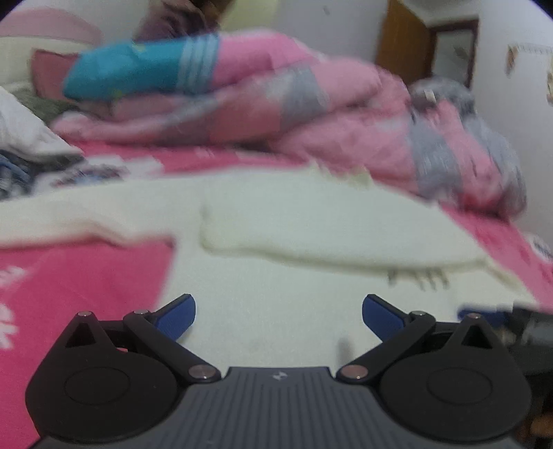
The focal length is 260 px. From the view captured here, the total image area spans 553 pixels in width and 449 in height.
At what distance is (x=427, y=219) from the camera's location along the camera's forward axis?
1.237 ft

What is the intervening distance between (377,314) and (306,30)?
2.572m

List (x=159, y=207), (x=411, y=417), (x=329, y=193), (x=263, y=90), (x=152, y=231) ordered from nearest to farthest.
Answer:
(x=411, y=417), (x=152, y=231), (x=159, y=207), (x=329, y=193), (x=263, y=90)

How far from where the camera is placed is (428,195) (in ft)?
1.743

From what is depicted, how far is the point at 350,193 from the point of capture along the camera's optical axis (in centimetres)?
40.5

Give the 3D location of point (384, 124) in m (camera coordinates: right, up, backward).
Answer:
(0.284, 0.293, -0.601)

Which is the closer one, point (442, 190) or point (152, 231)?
point (152, 231)

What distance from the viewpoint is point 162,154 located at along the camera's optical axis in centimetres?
46.5

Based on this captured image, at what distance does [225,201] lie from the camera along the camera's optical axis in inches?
12.14

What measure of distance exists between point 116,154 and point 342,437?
1.871ft

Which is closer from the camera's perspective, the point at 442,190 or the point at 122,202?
the point at 122,202

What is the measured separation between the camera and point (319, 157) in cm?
57.6

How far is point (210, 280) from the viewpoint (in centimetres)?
19.1

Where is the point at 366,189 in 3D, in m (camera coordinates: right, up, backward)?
(0.156, 0.080, -0.436)

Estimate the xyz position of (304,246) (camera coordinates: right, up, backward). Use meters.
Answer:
(0.026, -0.012, -0.253)

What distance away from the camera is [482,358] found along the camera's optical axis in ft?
0.167

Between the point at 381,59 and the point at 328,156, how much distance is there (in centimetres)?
206.9

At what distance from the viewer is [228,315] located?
0.542 ft

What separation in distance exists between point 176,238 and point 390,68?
8.285 feet

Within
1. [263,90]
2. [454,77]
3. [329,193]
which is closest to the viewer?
[329,193]

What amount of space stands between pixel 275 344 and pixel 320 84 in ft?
2.037

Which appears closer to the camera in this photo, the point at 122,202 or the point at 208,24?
the point at 122,202

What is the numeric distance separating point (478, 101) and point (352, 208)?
196.7 cm
